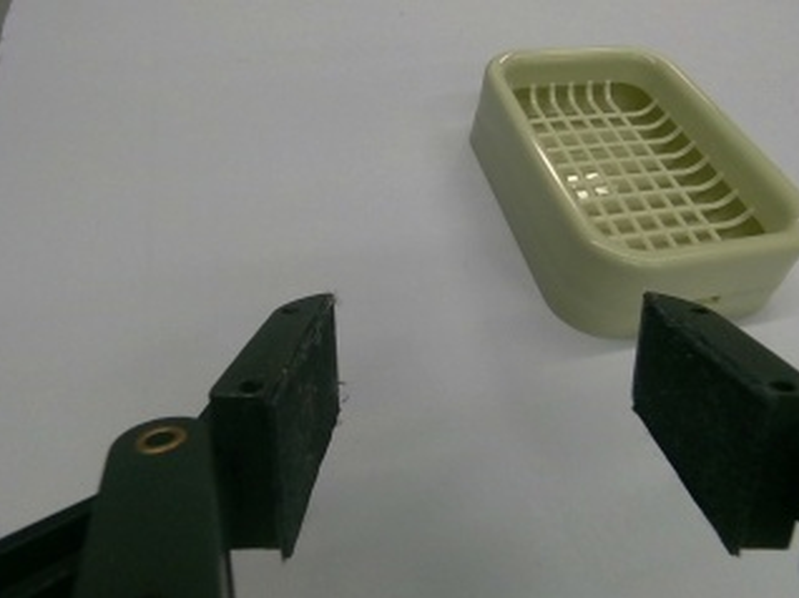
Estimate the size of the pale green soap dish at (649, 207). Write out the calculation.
Real span ≈ 12.8 cm
Edges: (491, 65), (739, 313)
Span in pixels = √((739 − 491)² + (313 − 65)²) = 351 px
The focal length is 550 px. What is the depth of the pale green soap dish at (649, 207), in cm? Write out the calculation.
Distance = focal length × real span ÷ span in pixels = 550 × 12.8 ÷ 351 = 20.1 cm
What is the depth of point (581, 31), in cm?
31.1
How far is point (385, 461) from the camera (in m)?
0.144
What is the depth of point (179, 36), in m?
0.272
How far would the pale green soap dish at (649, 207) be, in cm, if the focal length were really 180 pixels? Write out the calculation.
Distance = focal length × real span ÷ span in pixels = 180 × 12.8 ÷ 351 = 6.6 cm
